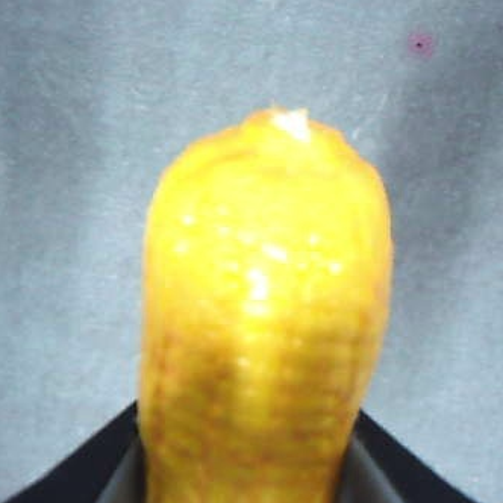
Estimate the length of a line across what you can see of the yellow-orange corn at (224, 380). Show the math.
Physical size ≈ 3.6 cm
Edge pixels: (139, 376), (366, 388)
Size in pixels = sqrt((366 - 139)^2 + (388 - 376)^2) = 227 px
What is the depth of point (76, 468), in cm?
9.8
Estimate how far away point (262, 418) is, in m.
0.098
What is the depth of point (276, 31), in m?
0.291
